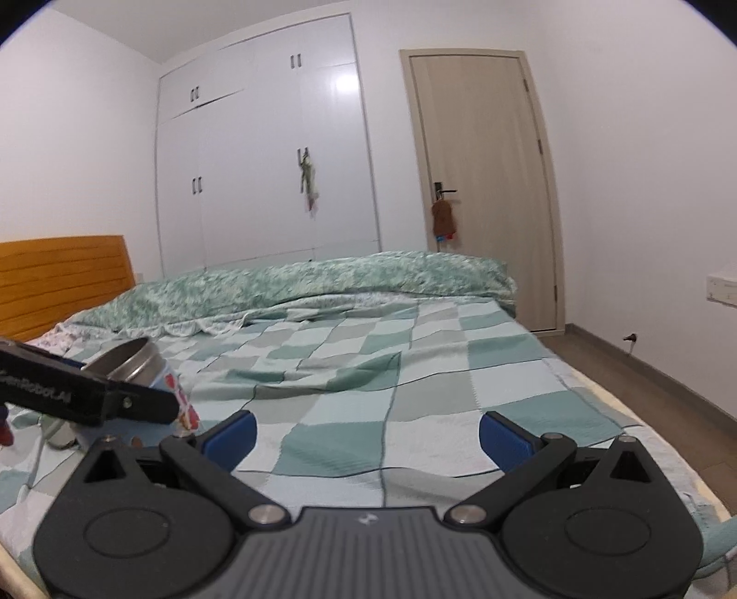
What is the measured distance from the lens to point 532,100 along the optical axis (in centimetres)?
176.4

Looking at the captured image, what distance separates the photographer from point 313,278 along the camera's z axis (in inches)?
41.37

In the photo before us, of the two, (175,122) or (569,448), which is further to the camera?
(175,122)

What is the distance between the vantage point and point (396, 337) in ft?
2.244

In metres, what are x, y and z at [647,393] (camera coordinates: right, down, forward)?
(1.228, 0.270, 1.137)

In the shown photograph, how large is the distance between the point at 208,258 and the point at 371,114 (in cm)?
152.6

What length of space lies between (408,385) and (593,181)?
1821 mm

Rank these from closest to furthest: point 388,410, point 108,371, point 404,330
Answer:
point 108,371, point 388,410, point 404,330

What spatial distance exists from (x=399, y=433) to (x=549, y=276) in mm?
2137

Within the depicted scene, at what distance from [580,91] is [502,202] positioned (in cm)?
92.3

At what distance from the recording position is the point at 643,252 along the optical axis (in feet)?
3.869

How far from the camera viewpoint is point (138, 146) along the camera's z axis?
190.9 centimetres

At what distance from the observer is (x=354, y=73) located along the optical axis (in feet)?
6.098

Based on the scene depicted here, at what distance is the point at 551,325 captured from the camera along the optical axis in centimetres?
212.1

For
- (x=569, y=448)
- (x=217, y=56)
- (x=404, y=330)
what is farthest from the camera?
(x=217, y=56)

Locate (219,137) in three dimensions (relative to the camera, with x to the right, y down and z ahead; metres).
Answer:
(-1.116, -1.442, 2.048)

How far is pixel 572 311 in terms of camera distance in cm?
202.8

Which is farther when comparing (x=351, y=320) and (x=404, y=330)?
(x=351, y=320)

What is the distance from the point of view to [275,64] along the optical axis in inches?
73.85

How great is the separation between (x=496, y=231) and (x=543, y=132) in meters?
0.824

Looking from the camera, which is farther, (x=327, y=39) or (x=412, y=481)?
(x=327, y=39)

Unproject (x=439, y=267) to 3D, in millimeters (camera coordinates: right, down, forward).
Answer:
(213, -202, 1032)

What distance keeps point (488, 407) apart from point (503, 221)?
6.559 ft
